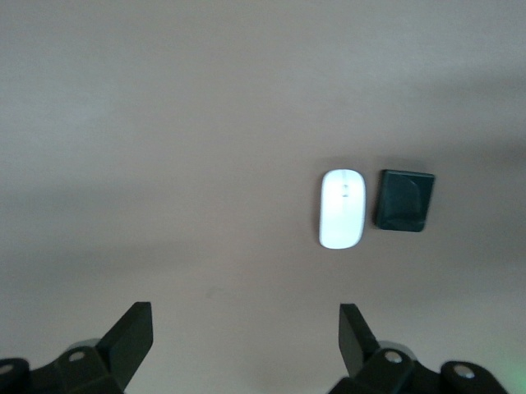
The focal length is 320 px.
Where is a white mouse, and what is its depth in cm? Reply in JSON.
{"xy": [342, 213], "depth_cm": 42.2}
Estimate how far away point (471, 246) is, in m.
0.477
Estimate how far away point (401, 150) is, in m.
0.436
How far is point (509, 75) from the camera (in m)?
0.426
